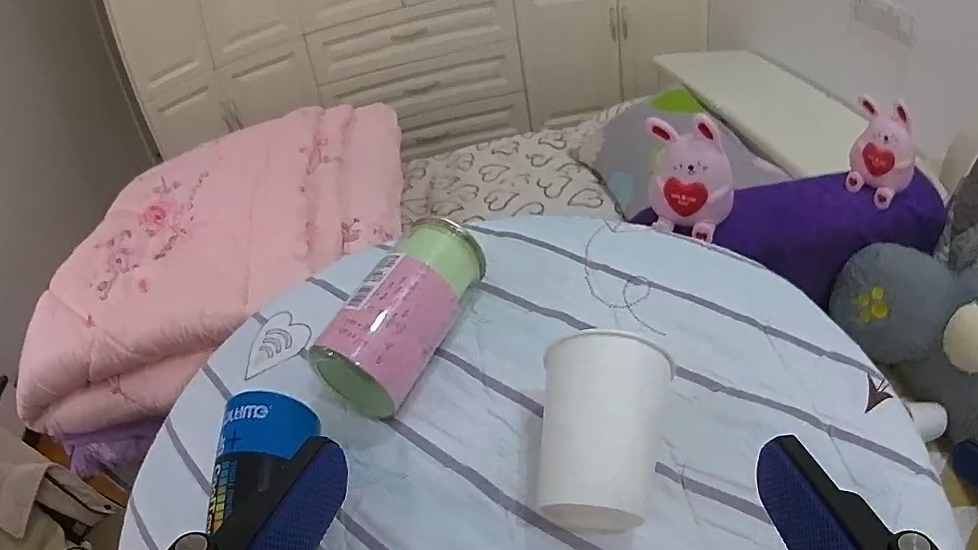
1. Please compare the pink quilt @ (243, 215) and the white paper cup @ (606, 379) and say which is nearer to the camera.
The white paper cup.
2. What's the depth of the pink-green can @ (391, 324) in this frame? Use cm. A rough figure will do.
Looks like 29 cm.
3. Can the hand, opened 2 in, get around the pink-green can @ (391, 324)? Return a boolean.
false
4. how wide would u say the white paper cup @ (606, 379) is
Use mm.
Around 57 mm across.
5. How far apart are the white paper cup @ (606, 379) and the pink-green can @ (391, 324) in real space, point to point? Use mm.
I'd say 136 mm.
